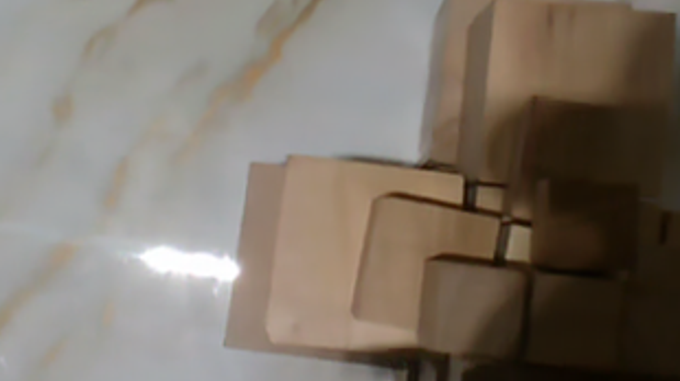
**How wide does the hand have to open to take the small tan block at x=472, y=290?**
About 0.022 m across.

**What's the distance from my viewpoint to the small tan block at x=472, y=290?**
Close to 0.212 m.

